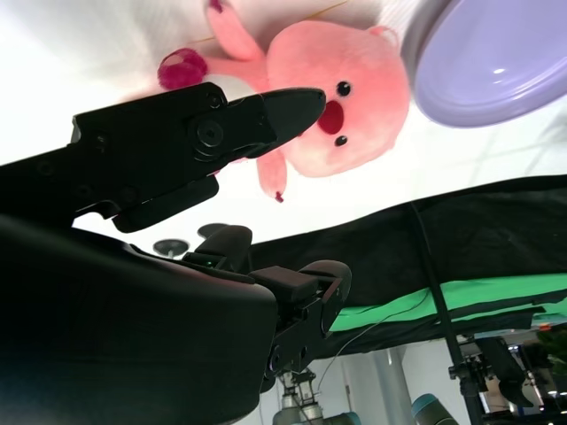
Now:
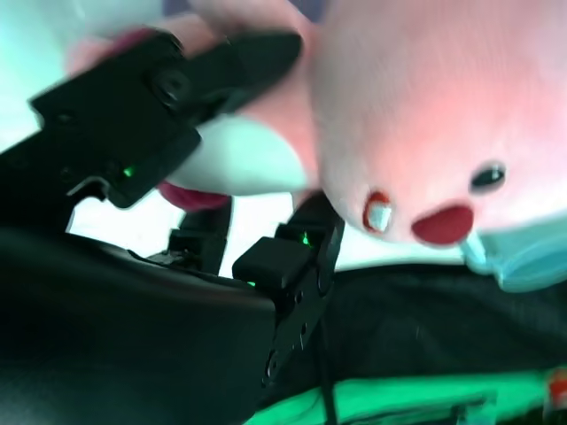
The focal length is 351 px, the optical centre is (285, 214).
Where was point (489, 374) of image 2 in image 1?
out of view
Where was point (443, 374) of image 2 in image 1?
[533, 272]
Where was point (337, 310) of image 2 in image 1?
[436, 226]
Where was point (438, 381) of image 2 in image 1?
[529, 278]
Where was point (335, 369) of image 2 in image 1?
[438, 273]
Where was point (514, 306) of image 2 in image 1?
out of view
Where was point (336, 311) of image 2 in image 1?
[435, 226]
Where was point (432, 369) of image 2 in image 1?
[524, 268]
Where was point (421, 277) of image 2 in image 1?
[512, 191]
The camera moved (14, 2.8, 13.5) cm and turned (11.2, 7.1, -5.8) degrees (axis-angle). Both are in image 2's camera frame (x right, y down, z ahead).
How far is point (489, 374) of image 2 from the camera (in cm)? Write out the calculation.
In image 1: out of view, so can't triangulate
Estimated depth ≈ 72.3 cm
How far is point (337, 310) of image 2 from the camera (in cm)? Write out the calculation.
In image 1: (436, 226)
Lens distortion: small
Without the rotation = (436, 226) rotated by (-11.2, -7.1, 5.8) degrees = (385, 307)
Parallax in x = 385 − 337 = 48 px
Pixels from centre = 385 − 285 = 100 px
Depth = (focal length × move right − pixels from centre × move ahead) ÷ parallax = (351 × 14 − 100 × 13.5) ÷ 48 = (4914 − 1350) ÷ 48 = 3564 ÷ 48 = 74.2 cm
